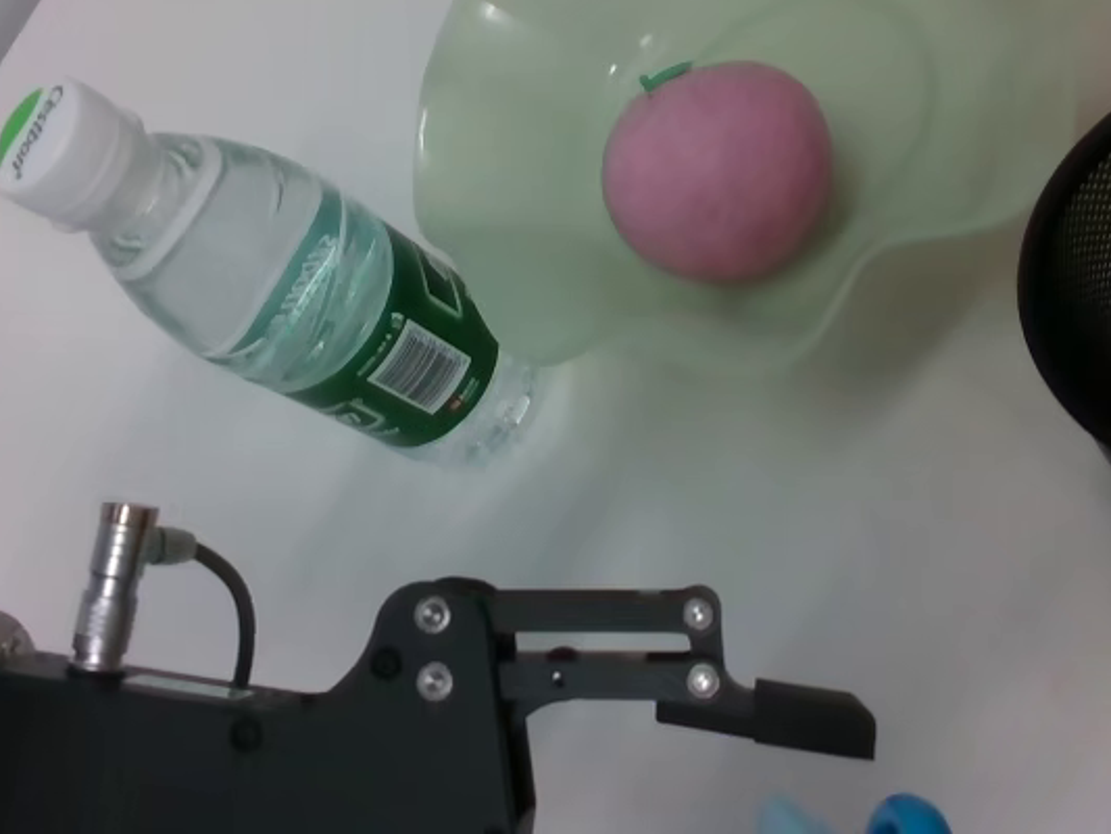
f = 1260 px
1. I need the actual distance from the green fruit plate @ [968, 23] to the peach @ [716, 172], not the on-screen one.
9.6 centimeters
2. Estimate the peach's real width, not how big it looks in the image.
6.5 centimeters
